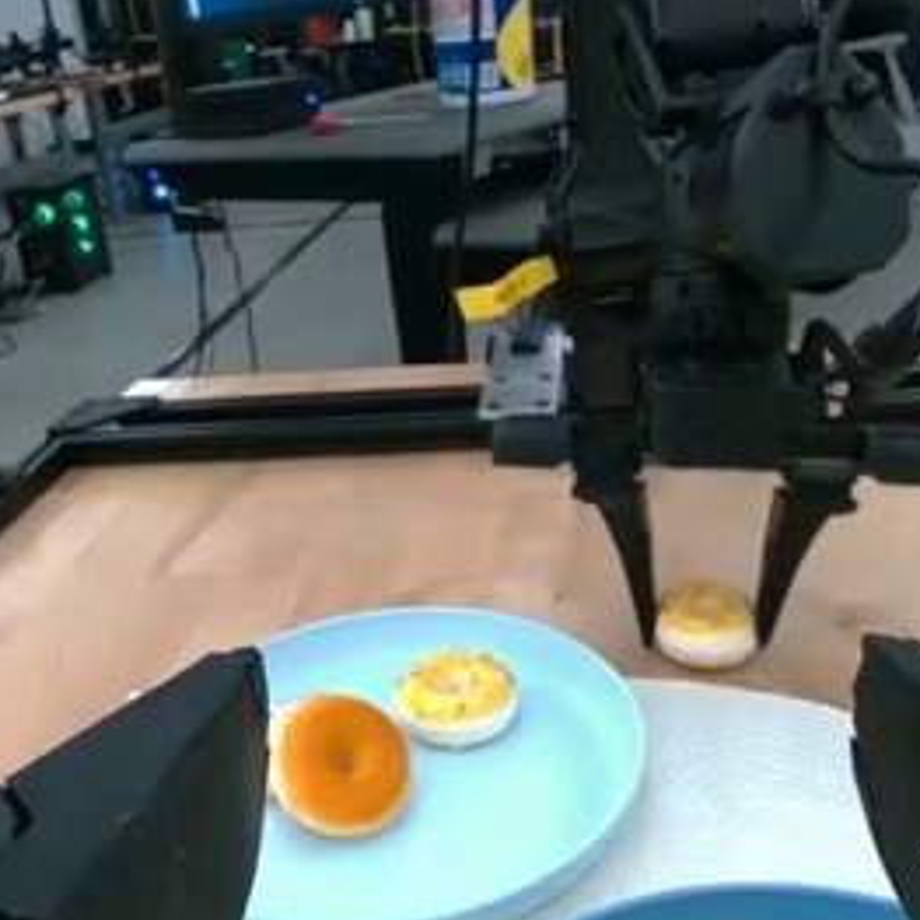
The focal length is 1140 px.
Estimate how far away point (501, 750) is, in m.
0.43
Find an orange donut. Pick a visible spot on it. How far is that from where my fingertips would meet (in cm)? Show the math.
Where the fingertips would meet: pixel (550, 671), depth ≈ 11.0 cm
Orange donut: pixel (337, 760), depth ≈ 39.8 cm
Forward = object depth − fingertip depth = 39.8 − 11.0 = 28.8 cm
Right of the fingertips ≈ -4.8 cm
Down from the fingertips ≈ 8.2 cm
Distance = √(forward² + right² + down²) = √(28.8² + (-4.8)² + 8.2²) = 30.3 cm
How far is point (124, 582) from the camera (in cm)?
61.0
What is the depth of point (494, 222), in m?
1.08
